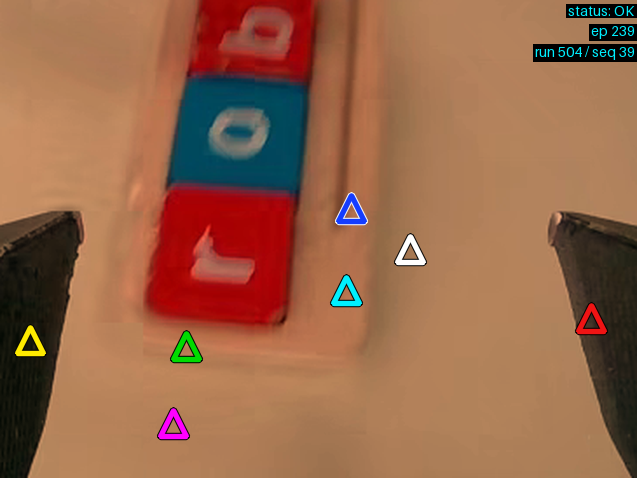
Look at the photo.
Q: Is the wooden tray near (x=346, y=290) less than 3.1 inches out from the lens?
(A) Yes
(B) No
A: B
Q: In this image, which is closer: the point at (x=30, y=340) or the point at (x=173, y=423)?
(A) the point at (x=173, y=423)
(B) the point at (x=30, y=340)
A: B
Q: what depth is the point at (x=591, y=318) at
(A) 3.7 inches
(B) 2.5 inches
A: A
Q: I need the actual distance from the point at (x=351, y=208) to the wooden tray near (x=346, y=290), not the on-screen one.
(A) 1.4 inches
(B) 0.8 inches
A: B
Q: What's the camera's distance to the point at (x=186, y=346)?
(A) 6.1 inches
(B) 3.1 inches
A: A
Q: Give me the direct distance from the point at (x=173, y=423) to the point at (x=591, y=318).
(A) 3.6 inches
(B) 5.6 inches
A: A
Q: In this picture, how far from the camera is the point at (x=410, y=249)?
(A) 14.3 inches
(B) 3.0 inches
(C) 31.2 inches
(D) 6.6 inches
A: D
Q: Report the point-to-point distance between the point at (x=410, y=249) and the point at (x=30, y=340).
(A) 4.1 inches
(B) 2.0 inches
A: A
